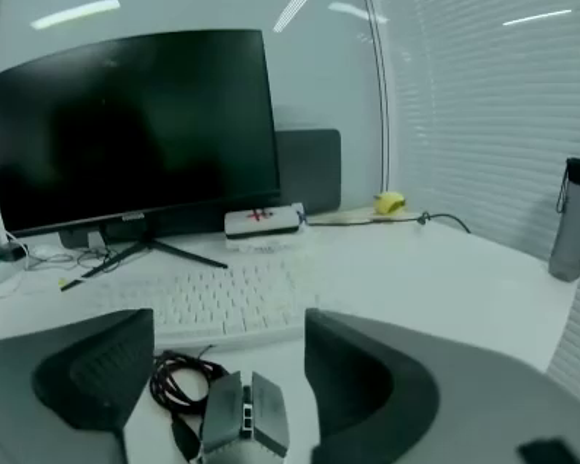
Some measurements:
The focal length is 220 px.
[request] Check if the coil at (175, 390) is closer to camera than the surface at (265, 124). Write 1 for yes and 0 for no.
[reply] 1
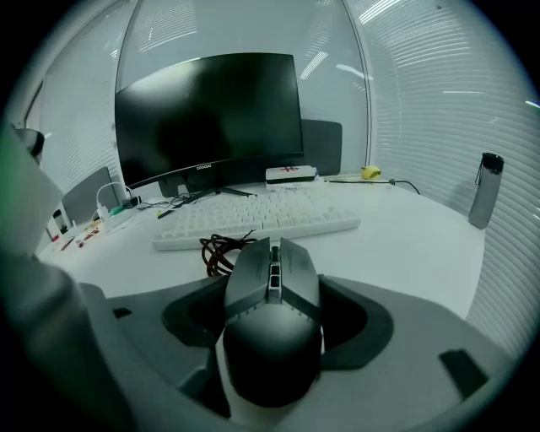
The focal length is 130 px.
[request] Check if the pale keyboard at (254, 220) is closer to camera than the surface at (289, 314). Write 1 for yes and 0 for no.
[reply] 0
